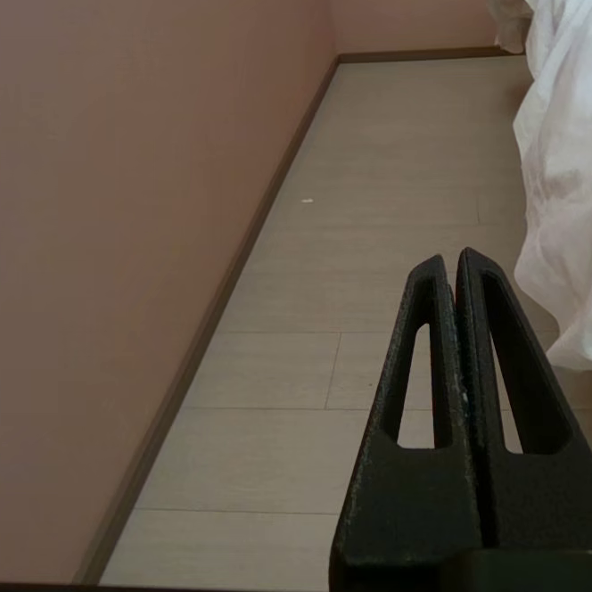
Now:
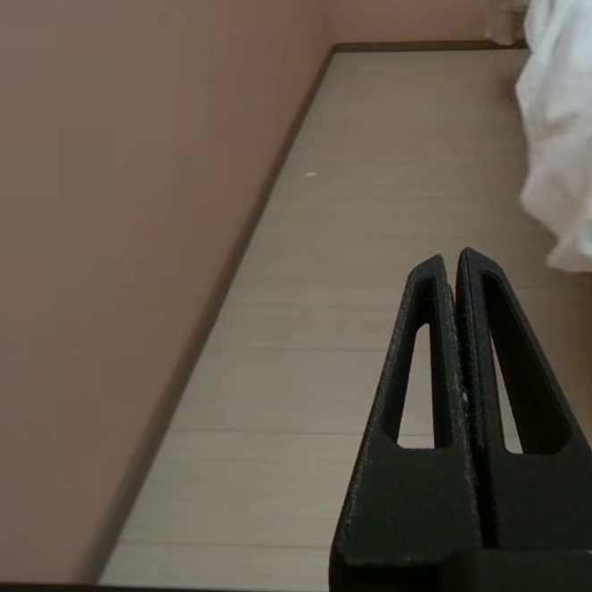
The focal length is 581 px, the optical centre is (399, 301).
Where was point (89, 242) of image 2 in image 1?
[24, 319]
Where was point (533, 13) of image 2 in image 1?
[535, 33]
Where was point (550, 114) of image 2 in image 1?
[549, 168]
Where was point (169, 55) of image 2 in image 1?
[131, 92]
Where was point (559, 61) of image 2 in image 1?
[561, 100]
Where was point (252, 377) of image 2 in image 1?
[230, 443]
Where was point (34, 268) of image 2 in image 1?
out of view
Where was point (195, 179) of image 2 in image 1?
[168, 223]
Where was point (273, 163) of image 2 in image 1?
[266, 191]
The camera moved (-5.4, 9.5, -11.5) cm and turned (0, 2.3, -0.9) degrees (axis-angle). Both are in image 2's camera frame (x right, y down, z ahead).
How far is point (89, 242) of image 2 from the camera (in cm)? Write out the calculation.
In image 1: (24, 319)
Lens distortion: small
With the camera's turn undone = (24, 319) rotated by (0, -2.3, 0.9) degrees = (-10, 313)
Disparity in x = -10 − 89 = -99 px
Pixels from centre = -10 − 399 = -409 px
Depth = (focal length × move right − pixels from centre × move ahead) ÷ disparity = (581 × (-5.4) − (-409) × (-11.5)) ÷ (-99) = (-3137.4 − 4703.5) ÷ (-99) = -7840.9 ÷ (-99) = 79.2 cm
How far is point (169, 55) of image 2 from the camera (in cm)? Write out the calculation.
In image 1: (131, 92)
Lens distortion: small
With the camera's turn undone = (131, 92) rotated by (0, -2.3, 0.9) degrees = (106, 83)
Disparity in x = 106 − 169 = -63 px
Pixels from centre = 106 − 399 = -293 px
Depth = (focal length × move right − pixels from centre × move ahead) ÷ disparity = (581 × (-5.4) − (-293) × (-11.5)) ÷ (-63) = (-3137.4 − 3369.5) ÷ (-63) = -6506.9 ÷ (-63) = 103.3 cm
